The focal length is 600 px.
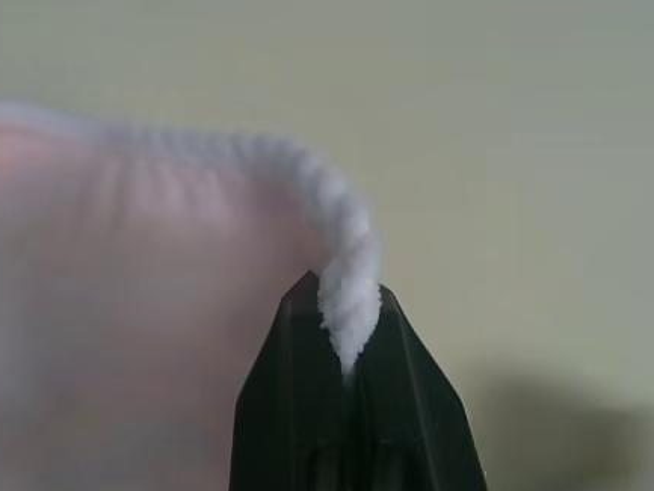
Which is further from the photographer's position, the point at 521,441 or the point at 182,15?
the point at 182,15

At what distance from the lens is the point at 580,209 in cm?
22.1

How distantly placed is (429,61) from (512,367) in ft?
0.42

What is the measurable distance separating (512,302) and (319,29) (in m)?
0.14

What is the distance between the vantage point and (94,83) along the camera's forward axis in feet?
0.79

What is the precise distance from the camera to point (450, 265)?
216 mm

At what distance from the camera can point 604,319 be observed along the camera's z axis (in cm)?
20.5

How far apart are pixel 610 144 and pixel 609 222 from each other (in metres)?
0.03

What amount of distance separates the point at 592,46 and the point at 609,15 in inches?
0.67

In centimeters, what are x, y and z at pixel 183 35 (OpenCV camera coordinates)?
(-6.2, -9.0, 25.3)

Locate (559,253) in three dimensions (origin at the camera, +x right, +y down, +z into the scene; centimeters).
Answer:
(8.2, 0.3, 21.5)

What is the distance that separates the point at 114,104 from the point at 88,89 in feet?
0.05

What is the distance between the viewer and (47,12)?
25.9 cm

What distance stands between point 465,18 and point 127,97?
0.14 metres

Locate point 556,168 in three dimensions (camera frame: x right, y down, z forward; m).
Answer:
(0.085, -0.029, 0.227)

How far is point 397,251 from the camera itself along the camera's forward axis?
21.8cm

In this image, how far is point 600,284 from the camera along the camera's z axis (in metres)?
0.21

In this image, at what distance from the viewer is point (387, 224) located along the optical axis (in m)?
0.22

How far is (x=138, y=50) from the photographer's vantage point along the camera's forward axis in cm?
24.9
